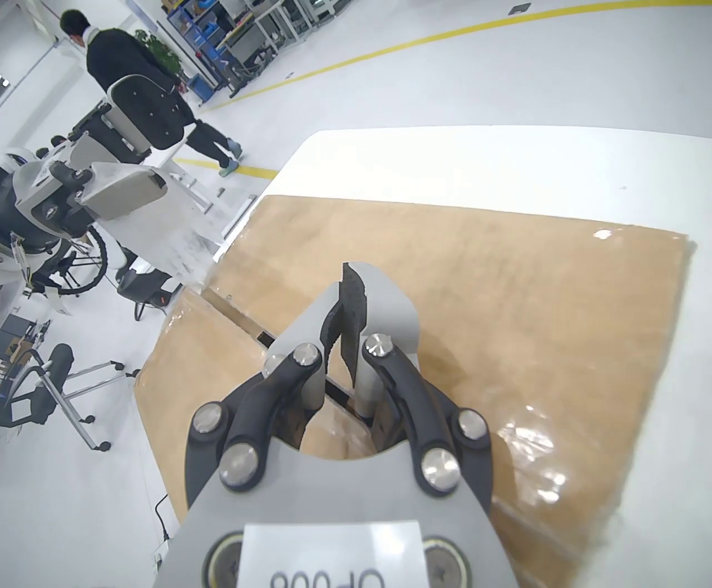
Tell me the distance between the camera and the spot at <180, 135>. ~0.237 meters.
What's the distance to the spot at <361, 71> from the camera position? ~2.234 meters.
Depth reading at the spot at <478, 268>? ~0.123 meters.
Farther one, the spot at <197, 23> or the spot at <567, 343>? The spot at <197, 23>.
Please compute the straight-line distance between the spot at <567, 343> and the spot at <478, 268>. ~0.047 meters.
From the camera's point of view, is the spot at <500, 153> more than 0.8 meters away? True or false? False.
I'm wondering how far the spot at <361, 71> is from the spot at <180, 135>. ~2.638 meters.
